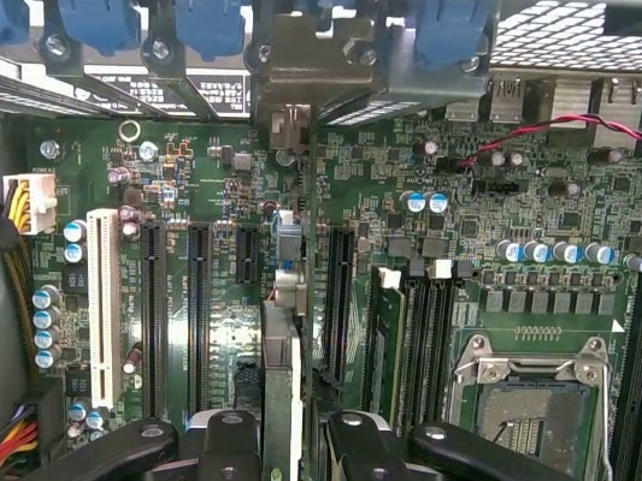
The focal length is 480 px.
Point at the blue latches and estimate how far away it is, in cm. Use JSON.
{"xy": [94, 6], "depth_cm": 7.8}
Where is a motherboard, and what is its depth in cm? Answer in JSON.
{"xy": [219, 180], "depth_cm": 20.5}
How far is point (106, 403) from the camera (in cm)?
20.4
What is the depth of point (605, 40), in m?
0.127
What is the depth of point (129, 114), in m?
0.199
